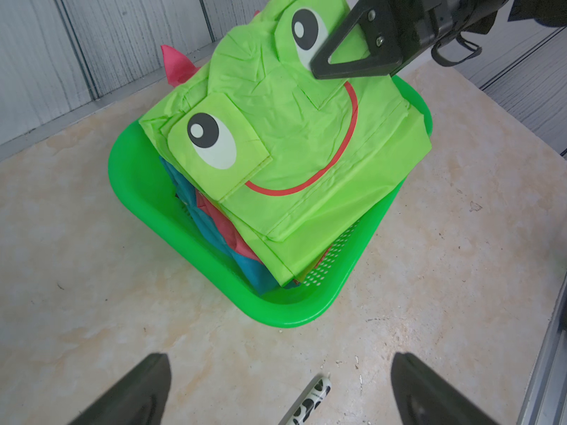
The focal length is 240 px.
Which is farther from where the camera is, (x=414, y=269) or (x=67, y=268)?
(x=414, y=269)

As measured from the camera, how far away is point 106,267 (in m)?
0.270

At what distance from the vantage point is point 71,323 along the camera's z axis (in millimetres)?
242

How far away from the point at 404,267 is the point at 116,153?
15.35 inches

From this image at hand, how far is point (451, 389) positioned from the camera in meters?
0.071

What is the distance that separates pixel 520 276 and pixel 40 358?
0.662 metres

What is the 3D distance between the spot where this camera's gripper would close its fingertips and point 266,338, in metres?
0.208

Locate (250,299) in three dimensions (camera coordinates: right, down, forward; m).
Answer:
(-0.030, 0.072, 0.206)

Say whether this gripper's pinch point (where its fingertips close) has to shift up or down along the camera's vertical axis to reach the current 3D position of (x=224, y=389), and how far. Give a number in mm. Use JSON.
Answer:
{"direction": "down", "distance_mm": 129}

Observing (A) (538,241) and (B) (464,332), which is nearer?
(B) (464,332)

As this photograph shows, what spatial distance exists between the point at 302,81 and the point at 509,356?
0.448 metres

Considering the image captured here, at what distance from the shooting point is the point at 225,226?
0.847ft

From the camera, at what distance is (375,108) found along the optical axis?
0.814 ft

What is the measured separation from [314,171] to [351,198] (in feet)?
0.165

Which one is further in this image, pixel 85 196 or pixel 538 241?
pixel 538 241

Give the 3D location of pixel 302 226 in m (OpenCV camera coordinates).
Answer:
(0.019, 0.015, 0.250)

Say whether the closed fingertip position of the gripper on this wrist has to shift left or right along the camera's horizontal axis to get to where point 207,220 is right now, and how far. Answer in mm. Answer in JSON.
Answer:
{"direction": "left", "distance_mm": 83}

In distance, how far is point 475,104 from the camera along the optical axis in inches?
21.95

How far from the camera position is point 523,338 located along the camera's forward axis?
0.363 metres

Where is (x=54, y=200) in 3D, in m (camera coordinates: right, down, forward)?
(-0.291, -0.014, 0.286)

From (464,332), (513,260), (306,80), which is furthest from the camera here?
(513,260)

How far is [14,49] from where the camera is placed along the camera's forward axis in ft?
0.835

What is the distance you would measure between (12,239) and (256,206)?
29.2 centimetres

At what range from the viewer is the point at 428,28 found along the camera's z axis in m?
0.198

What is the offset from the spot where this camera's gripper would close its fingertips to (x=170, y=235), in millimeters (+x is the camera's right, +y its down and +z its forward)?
(-97, -34, 116)

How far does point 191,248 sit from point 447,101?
0.602 metres

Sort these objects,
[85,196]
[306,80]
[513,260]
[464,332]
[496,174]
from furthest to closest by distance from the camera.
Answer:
1. [496,174]
2. [513,260]
3. [464,332]
4. [85,196]
5. [306,80]
